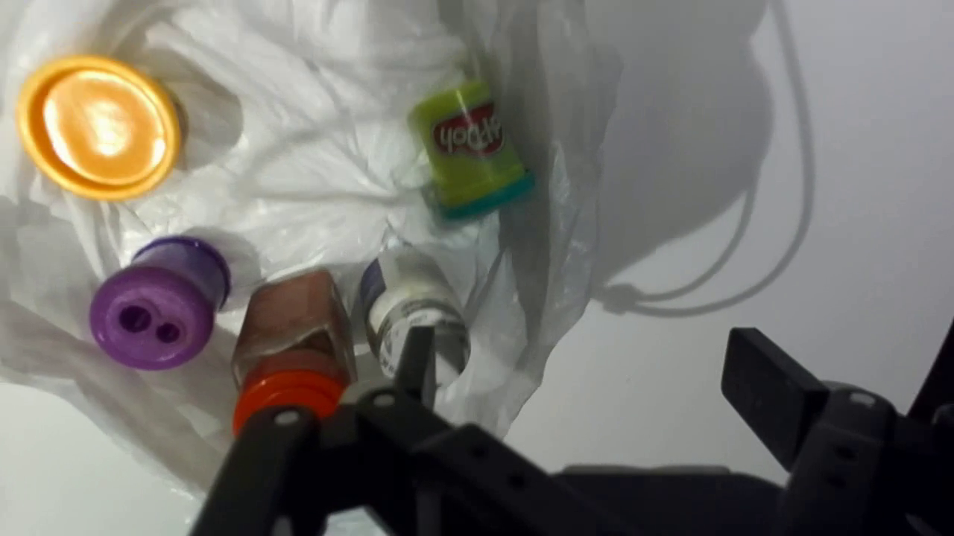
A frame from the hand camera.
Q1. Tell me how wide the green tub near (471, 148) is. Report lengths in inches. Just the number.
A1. 1.5

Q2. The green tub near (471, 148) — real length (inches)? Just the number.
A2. 2.3

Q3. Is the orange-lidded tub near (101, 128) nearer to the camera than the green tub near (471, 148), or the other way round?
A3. orange-lidded tub

